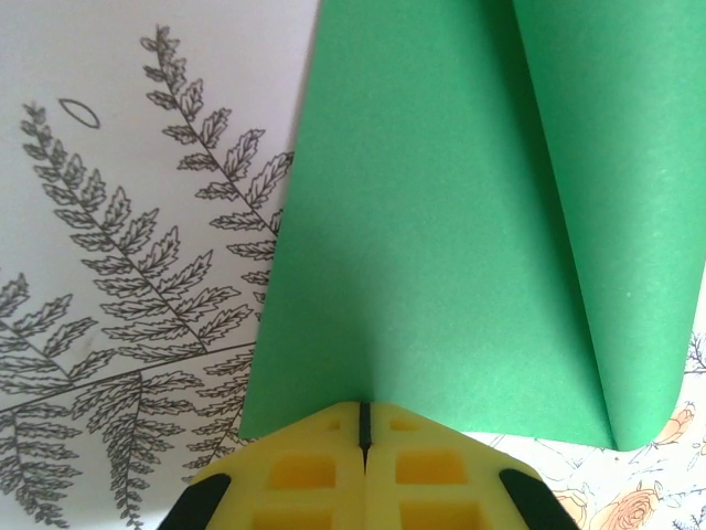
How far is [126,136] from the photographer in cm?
6.2

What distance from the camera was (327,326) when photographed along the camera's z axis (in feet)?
0.272

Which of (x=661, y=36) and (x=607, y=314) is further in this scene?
(x=607, y=314)

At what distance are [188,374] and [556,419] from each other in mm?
92

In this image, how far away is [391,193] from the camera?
0.079 metres

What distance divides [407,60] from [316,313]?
4.7 centimetres

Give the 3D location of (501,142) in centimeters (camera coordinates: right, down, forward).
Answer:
(2.7, -2.3, 8.1)

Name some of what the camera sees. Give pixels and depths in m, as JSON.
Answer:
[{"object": "desk", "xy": [132, 253], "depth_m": 0.067}, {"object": "paper", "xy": [429, 221], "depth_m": 0.083}]

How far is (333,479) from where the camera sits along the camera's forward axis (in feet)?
0.216

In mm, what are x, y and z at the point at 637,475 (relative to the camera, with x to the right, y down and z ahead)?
(95, 71, 145)

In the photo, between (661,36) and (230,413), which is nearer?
(661,36)

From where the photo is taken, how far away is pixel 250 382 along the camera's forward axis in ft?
0.270

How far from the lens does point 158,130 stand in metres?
0.063

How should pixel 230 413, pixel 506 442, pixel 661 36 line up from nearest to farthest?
pixel 661 36
pixel 230 413
pixel 506 442

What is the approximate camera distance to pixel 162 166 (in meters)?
0.065

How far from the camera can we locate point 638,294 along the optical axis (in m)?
0.084

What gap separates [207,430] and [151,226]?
0.134ft

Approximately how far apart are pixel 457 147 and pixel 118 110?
56 mm
